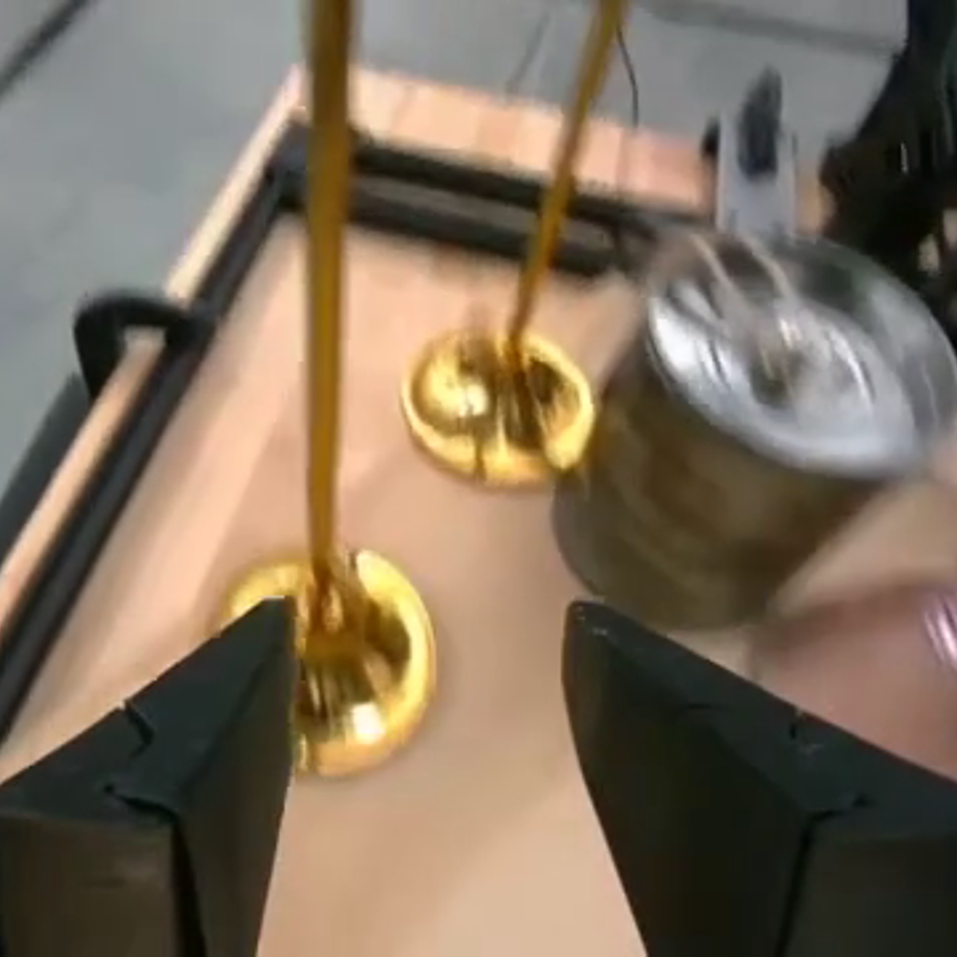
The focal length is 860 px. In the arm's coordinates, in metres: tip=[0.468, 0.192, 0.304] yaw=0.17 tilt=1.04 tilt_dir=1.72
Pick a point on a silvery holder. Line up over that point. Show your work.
Silvery holder: at (769, 426)
Going straight down, the gripper lands at: (386, 913)
Error right in the picture ≈ 0.085 m
Error up in the picture ≈ 0.080 m
Picture right, in the arm's axes = (cos(yaw), sin(yaw)) = (cos(0.17), sin(0.17)) = (0.986, 0.169)
Picture up, in the arm's axes = (-sin(yaw), cos(yaw)) = (-0.169, 0.986)
Move = error right × picture right + error up × picture up = 0.085 × (0.986, 0.169) + 0.080 × (-0.169, 0.986) = (0.070, 0.093) m
New position = tip + move = (0.468, 0.192) + (0.070, 0.093) = (0.538, 0.285) m
Length of the move = √(0.070² + 0.093²) = 0.116 m
Lined up before moving (within 0.02 m)? 0.116 ≥ 0.02, so no
